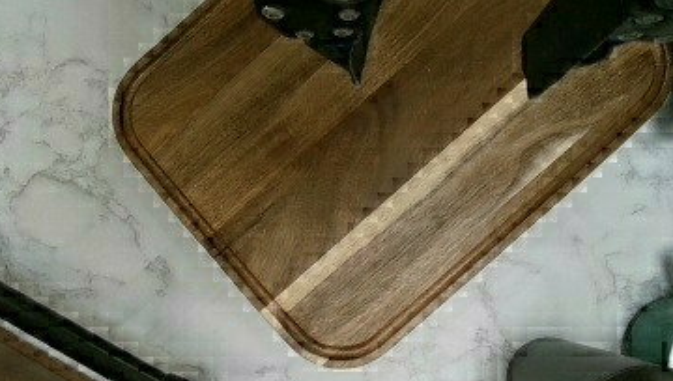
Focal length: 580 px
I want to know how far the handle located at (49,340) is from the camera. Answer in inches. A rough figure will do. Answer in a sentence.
It's roughly 16 inches from the lens.
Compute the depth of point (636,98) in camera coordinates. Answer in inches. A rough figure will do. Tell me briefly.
19 inches.
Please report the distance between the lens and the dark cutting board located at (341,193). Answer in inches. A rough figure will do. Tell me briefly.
Approximately 18 inches.
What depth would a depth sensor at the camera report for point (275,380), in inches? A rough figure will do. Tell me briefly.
Somewhere near 19 inches.
